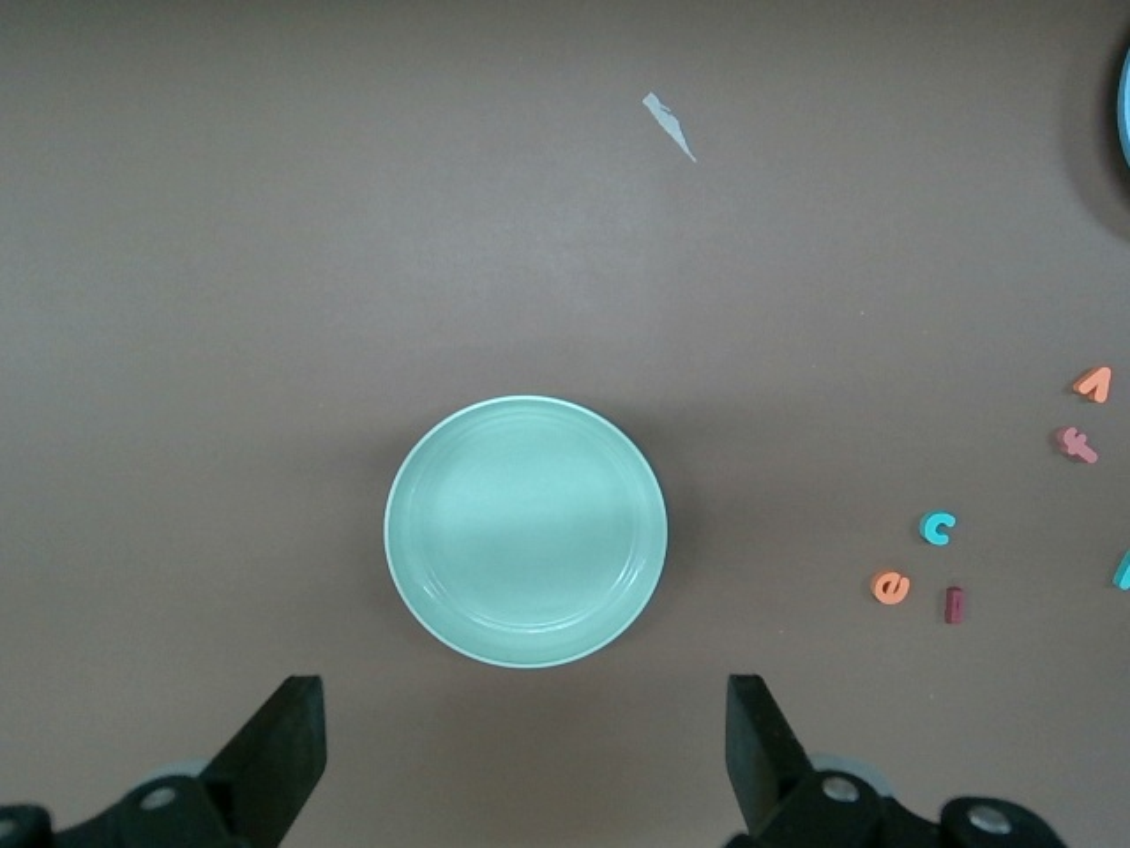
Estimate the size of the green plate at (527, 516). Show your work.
Real span ≈ 19.7 cm
Opposite edges: (385, 531), (666, 531)
Span in the image = 666 - 385 = 281 px
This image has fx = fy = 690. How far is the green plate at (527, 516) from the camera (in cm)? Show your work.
Distance = focal length · real span / span in the image = 690 · 19.7 / 281 = 48.4 cm
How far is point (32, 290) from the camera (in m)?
0.469
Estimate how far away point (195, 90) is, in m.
0.451
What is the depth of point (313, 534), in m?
0.502
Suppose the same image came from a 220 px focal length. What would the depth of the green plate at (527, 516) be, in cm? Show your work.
Distance = focal length · real span / span in the image = 220 · 19.7 / 281 = 15.4 cm
